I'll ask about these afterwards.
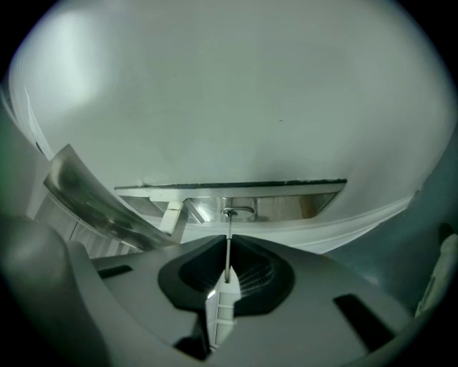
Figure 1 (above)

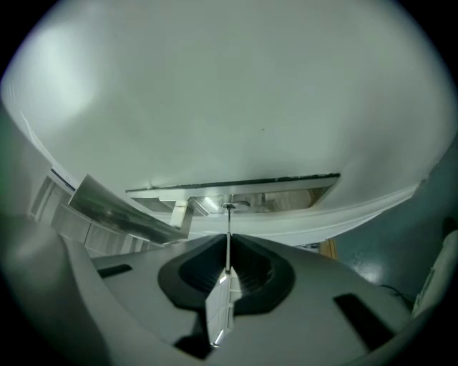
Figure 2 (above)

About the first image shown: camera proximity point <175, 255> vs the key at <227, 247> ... point <175, 255>
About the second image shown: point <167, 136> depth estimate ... 6.5 cm
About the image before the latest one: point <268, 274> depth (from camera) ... 5.7 cm
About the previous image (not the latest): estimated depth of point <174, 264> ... 5.2 cm
